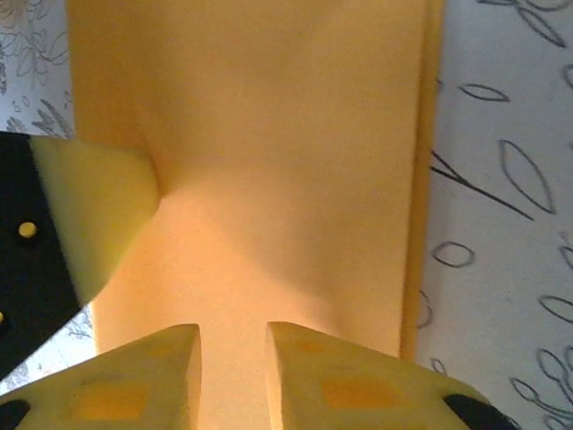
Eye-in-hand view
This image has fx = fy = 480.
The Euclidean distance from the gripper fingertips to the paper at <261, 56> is 6 centimetres.
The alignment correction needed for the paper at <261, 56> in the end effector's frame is 1 centimetre right and 5 centimetres up.
